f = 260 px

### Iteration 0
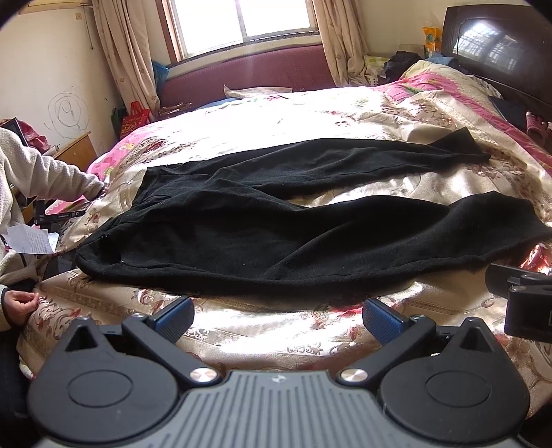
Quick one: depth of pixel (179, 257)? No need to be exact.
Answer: About 35 centimetres
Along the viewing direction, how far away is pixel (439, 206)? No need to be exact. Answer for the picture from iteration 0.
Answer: About 35 centimetres

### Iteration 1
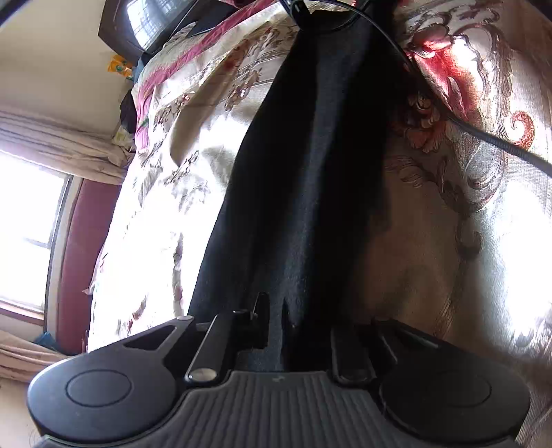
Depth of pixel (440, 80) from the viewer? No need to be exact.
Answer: About 10 centimetres

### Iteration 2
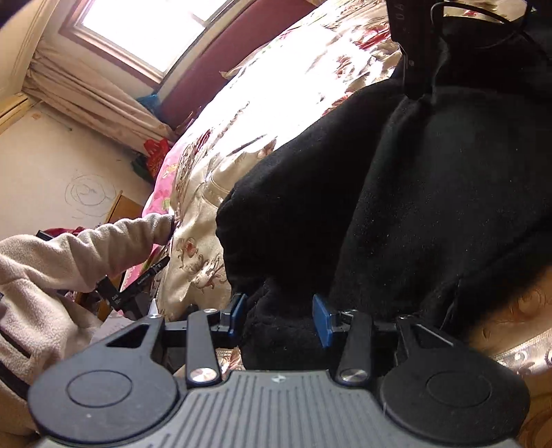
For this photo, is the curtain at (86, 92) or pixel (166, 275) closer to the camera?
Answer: Pixel (166, 275)

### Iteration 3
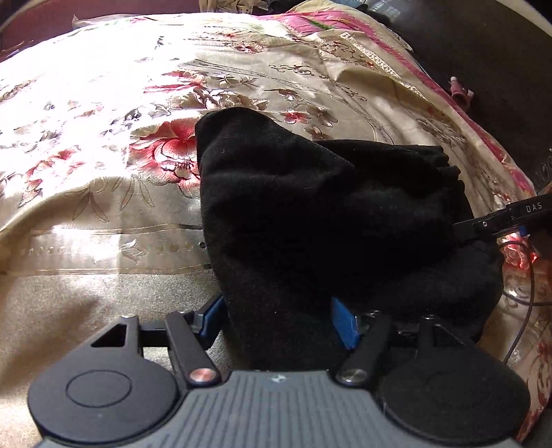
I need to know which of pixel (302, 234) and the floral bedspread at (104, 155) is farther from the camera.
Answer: The floral bedspread at (104, 155)
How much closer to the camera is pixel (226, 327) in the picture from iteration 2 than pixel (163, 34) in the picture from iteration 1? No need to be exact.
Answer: 69 centimetres
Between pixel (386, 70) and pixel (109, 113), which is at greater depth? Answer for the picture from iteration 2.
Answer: Pixel (109, 113)
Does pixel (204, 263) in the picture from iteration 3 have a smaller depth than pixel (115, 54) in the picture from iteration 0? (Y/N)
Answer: Y
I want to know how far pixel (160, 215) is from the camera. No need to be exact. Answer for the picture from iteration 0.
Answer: About 41 centimetres
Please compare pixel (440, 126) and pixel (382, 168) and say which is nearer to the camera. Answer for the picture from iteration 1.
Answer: Pixel (440, 126)
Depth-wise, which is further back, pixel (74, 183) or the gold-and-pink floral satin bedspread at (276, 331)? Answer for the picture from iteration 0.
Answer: Pixel (74, 183)
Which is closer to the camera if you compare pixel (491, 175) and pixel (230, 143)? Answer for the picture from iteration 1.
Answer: Pixel (491, 175)
